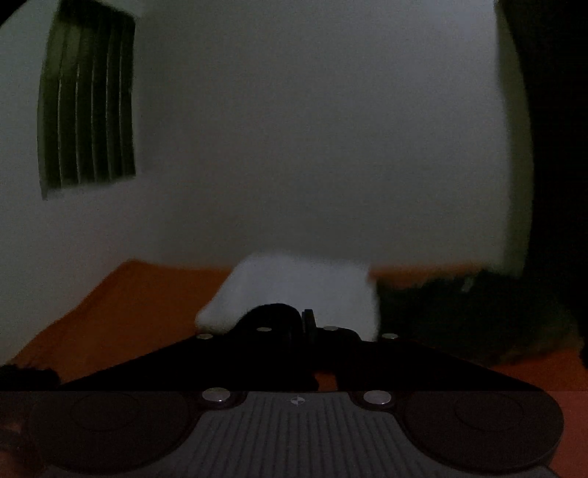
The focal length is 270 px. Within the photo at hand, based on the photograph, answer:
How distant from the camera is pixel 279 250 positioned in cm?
103.6

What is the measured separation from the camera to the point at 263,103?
2.924 ft

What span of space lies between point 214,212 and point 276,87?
0.538 m

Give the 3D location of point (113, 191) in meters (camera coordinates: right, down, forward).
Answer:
(-0.865, -0.288, 1.040)

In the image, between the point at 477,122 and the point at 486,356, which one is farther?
the point at 477,122

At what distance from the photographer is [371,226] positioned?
3.198 ft

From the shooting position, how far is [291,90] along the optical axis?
2.837 ft

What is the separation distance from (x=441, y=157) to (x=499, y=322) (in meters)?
0.658

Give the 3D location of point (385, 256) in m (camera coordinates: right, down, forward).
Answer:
(0.330, 0.013, 1.002)

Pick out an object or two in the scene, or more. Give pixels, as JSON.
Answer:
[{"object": "louvred window", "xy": [88, 103]}]

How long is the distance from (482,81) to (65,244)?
1760 mm

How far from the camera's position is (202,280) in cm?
83.6

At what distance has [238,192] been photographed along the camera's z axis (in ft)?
3.258

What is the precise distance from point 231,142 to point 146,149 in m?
0.421

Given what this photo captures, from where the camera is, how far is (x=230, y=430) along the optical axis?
46 mm

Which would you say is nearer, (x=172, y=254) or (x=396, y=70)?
(x=396, y=70)

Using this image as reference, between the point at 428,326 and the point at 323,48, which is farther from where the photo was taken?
the point at 323,48

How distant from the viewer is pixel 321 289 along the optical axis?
1.797ft
